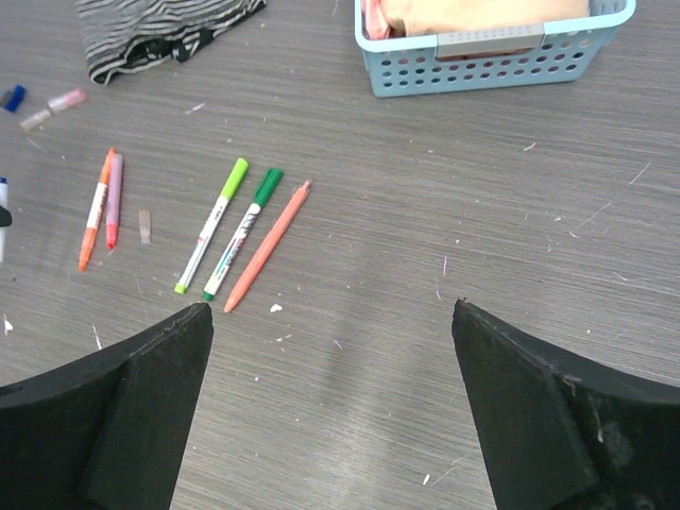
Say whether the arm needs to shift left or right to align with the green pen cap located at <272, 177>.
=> left
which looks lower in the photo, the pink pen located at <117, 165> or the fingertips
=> the fingertips
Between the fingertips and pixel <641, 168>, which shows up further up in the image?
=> pixel <641, 168>
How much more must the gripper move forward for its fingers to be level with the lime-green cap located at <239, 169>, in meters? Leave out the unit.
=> 0.245
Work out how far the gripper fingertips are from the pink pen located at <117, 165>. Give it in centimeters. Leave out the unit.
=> 38.4
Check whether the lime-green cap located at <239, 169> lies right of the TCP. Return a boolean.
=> false
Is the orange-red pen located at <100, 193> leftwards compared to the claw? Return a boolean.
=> true
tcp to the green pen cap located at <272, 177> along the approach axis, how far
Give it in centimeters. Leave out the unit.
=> 23.4
